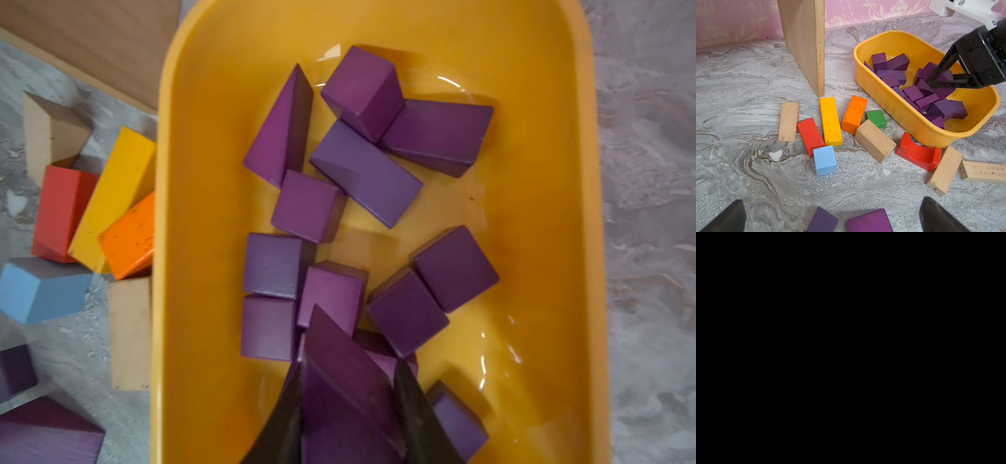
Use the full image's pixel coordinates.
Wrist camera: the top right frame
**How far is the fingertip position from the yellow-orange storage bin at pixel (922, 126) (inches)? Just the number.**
8.8

